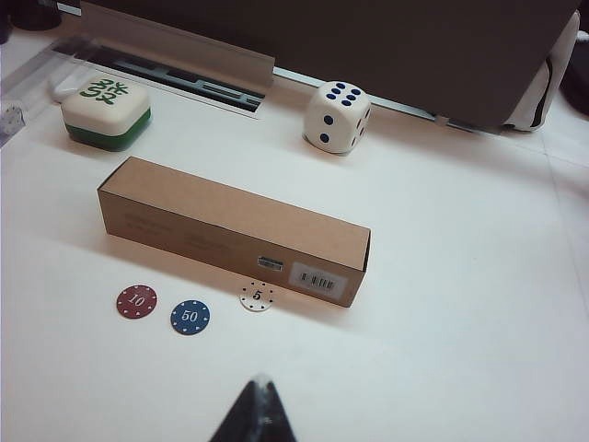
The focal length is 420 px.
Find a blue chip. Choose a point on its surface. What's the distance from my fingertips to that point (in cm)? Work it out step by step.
Where the fingertips would meet: pixel (260, 382), depth: about 9.6 cm
Blue chip: pixel (190, 317), depth: about 43.0 cm
Forward = object depth - fingertip depth = 43.0 - 9.6 = 33.4 cm
Right of the fingertips: about -10.4 cm
Down from the fingertips: about 6.3 cm
Distance = sqrt(forward^2 + right^2 + down^2) = sqrt(33.4^2 + (-10.4)^2 + 6.3^2) = 35.5 cm
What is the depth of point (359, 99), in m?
0.635
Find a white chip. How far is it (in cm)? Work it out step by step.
Pixel: (257, 296)
Edges: (239, 296), (271, 296)
Size in pixels = 271 - 239 = 32 px
Actual size: about 3.5 cm
Depth = focal length * actual size / size in pixels = 420 * 3.5 / 32 = 45.9 cm
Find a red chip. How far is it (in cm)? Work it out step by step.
Pixel: (136, 301)
Edges: (116, 302), (156, 302)
Size in pixels = 156 - 116 = 40 px
Actual size: about 4.0 cm
Depth = focal length * actual size / size in pixels = 420 * 4.0 / 40 = 42.0 cm
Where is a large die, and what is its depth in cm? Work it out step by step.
Pixel: (337, 117)
Edges: (325, 151), (348, 83)
Size in pixels = sqrt((348 - 325)^2 + (151 - 83)^2) = 72 px
Actual size: about 11.1 cm
Depth = focal length * actual size / size in pixels = 420 * 11.1 / 72 = 64.8 cm
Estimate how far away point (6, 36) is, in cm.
71.6
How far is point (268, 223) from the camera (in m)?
0.449
